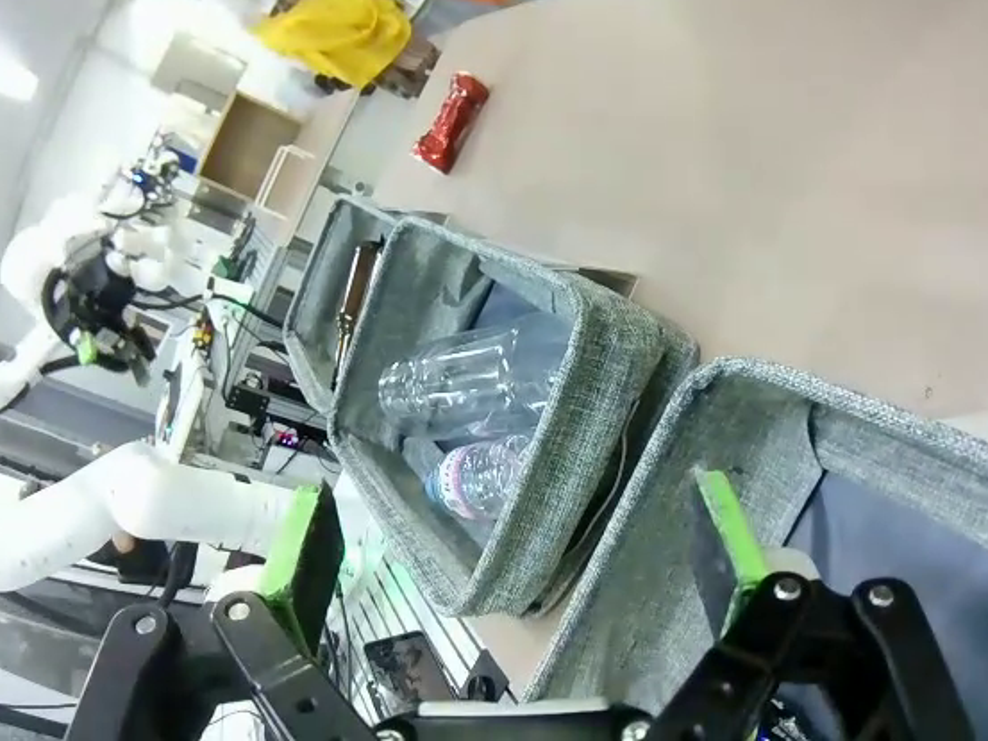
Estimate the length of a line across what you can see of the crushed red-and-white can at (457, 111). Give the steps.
Real size: about 12.0 cm
Opposite edges: (429, 163), (476, 79)
Apparent size = sqrt((476 - 429)^2 + (163 - 79)^2) = 96 px
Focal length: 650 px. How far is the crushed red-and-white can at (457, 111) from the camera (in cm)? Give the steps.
Distance from the camera = focal length * real size / apparent size = 650 * 12.0 / 96 = 81.2 cm
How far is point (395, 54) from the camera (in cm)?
227.0
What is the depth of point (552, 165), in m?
0.606
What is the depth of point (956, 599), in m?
0.207
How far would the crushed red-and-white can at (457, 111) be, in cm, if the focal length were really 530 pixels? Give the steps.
Distance from the camera = focal length * real size / apparent size = 530 * 12.0 / 96 = 66.2 cm
